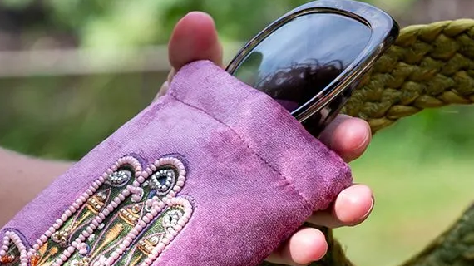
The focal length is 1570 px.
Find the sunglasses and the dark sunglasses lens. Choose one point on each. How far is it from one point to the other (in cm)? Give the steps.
Sunglasses: pixel (315, 57), depth ~ 52.1 cm
Dark sunglasses lens: pixel (304, 57), depth ~ 52.3 cm
Gap in the image plane ~ 0.3 cm
Depth gap = 52.3 - 52.1 = 0.2 cm
Total distance = sqrt(gap in the image plane**2 + depth gap**2) = sqrt(0.3**2 + 0.2**2) = 0.4 cm
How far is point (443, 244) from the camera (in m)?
0.665
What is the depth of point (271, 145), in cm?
50.8
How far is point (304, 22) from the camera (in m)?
0.534
